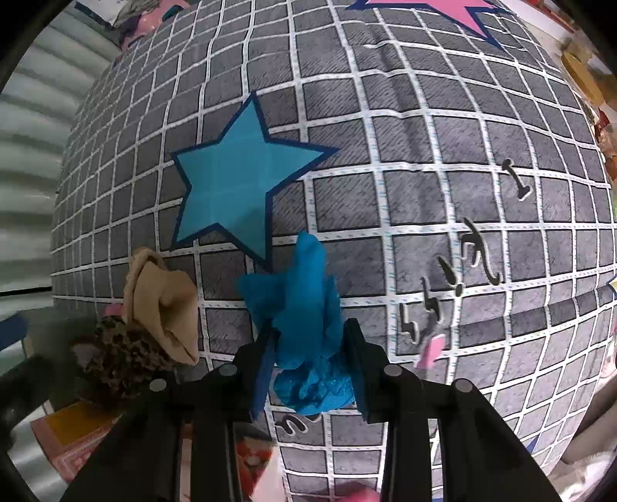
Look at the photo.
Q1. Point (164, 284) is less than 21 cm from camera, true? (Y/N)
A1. Y.

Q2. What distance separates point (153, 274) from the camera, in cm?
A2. 13.1 cm.

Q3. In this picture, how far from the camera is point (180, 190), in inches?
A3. 6.4 in.

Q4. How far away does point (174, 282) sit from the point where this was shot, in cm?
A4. 13.6 cm.

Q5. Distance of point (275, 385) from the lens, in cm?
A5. 10.8 cm.

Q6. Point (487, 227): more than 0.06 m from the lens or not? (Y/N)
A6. Y.

